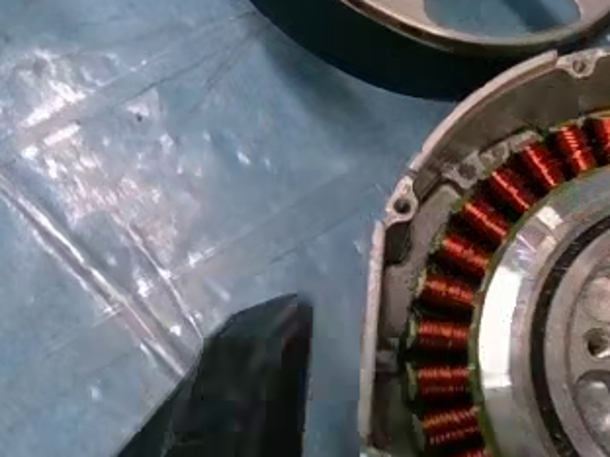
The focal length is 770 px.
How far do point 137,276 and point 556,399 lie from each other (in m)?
0.073

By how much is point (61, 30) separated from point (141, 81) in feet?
0.062

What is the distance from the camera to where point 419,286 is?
0.354 ft

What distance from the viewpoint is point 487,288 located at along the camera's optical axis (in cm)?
10.5

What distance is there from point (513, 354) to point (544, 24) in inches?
2.99

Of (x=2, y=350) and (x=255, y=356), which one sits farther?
(x=2, y=350)

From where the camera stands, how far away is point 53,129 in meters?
0.143

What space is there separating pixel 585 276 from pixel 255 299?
0.056m

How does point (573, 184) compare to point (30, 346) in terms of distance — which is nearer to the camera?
point (573, 184)

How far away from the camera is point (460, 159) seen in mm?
113

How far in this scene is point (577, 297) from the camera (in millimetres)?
104

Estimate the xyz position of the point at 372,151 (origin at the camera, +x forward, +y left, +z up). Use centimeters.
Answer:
(14.1, -1.3, 1.4)

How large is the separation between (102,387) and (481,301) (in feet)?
0.211

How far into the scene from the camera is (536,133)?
0.374 ft

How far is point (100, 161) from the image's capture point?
14.2 cm

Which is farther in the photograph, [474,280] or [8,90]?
[8,90]

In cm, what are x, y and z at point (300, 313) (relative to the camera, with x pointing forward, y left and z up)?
(10.2, 0.0, -1.1)

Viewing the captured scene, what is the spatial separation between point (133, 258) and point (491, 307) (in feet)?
0.208

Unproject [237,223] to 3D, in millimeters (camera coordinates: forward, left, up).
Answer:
(137, 11, 1)

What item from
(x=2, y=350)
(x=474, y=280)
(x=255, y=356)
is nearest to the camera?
(x=255, y=356)

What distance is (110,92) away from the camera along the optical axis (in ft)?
0.478

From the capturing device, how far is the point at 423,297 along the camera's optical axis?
107 millimetres

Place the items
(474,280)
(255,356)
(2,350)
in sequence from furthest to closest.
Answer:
(2,350)
(474,280)
(255,356)
